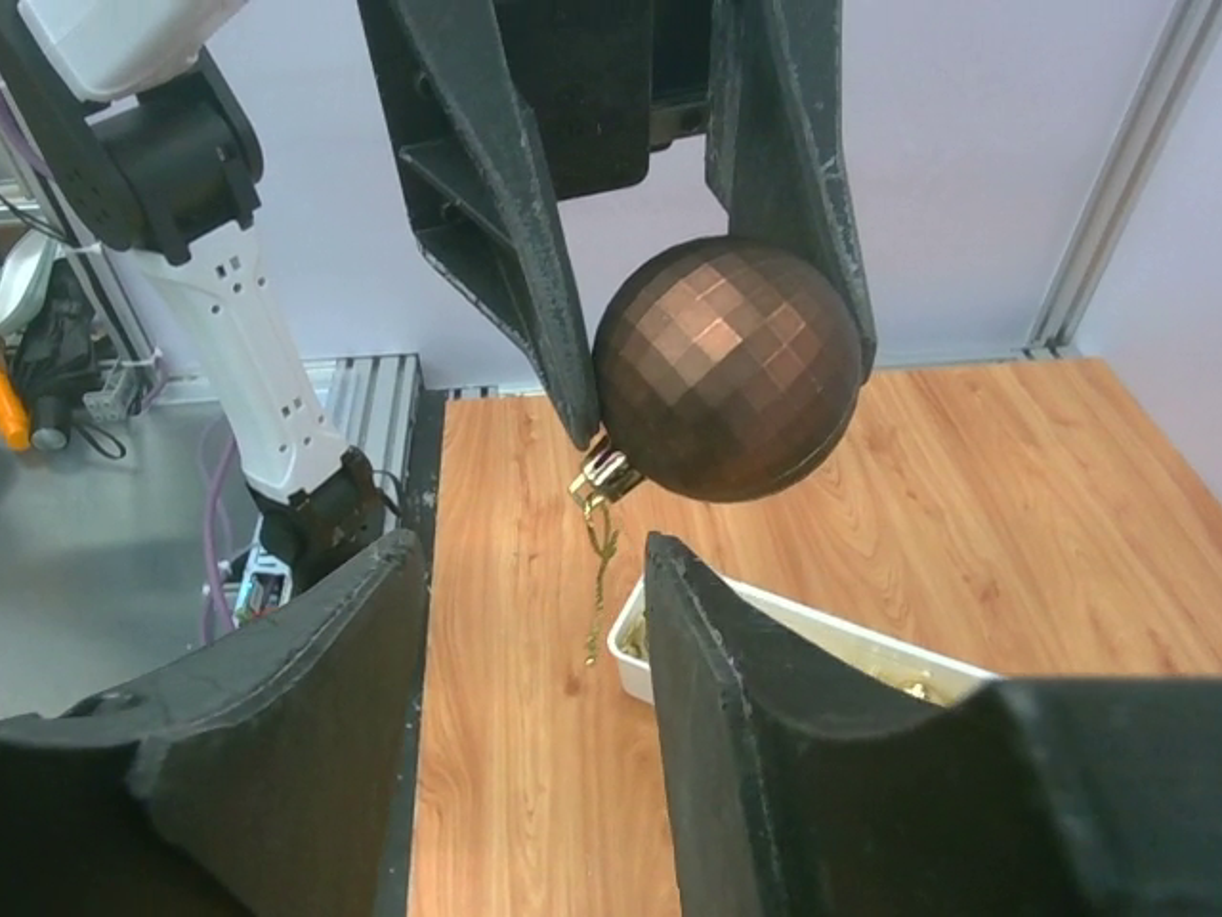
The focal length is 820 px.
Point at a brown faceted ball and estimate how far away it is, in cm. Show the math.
Position in the image: (726, 335)
Edges: (594, 369), (862, 369)
Apparent size = 862 - 594 = 268 px
True size ≈ 4.5 cm
Distance from the camera = focal length · true size / apparent size = 820 · 4.5 / 268 = 13.8 cm
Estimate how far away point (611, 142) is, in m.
0.198
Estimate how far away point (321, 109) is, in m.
0.736
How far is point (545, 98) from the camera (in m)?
0.185
